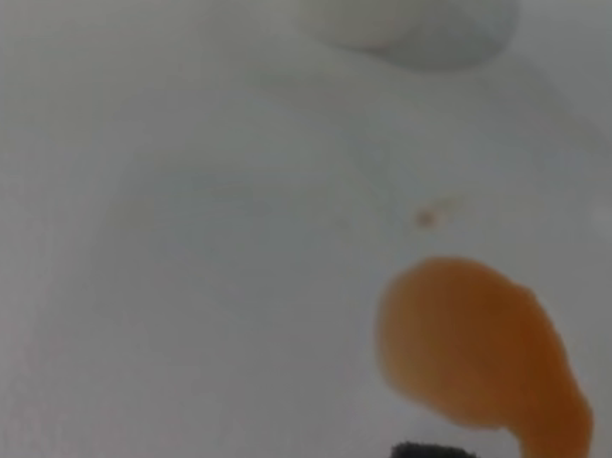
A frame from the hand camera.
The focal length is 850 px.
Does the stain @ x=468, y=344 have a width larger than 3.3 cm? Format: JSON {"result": true}
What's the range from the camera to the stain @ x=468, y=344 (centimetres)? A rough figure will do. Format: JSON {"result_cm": 24}
